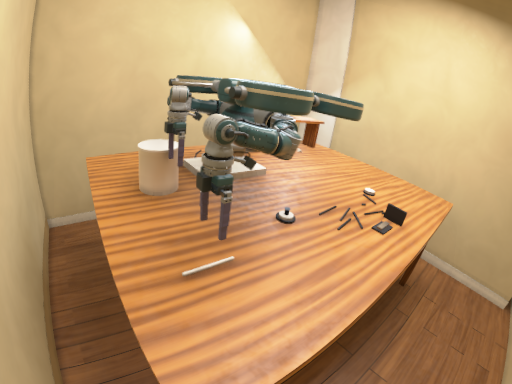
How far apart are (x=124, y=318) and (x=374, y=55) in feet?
9.724

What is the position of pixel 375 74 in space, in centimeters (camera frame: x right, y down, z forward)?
(118.3, -116.3, 217.8)

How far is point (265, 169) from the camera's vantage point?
135.0 centimetres

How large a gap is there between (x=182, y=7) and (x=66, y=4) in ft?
3.060

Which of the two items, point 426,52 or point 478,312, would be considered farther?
point 426,52

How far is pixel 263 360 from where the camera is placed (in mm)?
429

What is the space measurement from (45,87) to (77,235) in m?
1.168

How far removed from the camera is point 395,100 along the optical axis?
208.2 cm

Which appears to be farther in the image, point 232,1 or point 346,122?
point 346,122

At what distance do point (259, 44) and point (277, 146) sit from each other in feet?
6.987

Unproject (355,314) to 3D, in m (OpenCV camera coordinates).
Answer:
(0.248, 0.306, 0.560)

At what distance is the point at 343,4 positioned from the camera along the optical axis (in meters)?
2.196

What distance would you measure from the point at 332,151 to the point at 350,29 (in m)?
1.423

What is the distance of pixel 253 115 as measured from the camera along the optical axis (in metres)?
0.932

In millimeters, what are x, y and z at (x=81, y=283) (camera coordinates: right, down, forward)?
(-1107, 580, 1301)

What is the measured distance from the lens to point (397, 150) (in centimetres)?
217.0

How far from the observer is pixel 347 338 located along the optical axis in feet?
4.143

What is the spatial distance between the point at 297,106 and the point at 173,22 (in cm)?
170.2

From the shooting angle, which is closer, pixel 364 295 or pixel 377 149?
pixel 364 295

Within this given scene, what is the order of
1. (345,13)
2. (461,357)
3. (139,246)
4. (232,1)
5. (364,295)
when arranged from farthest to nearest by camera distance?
(345,13) → (232,1) → (461,357) → (139,246) → (364,295)

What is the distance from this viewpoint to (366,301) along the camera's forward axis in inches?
23.76

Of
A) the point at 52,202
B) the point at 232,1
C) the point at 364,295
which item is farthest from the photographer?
the point at 232,1

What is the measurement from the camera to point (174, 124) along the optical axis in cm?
79.2
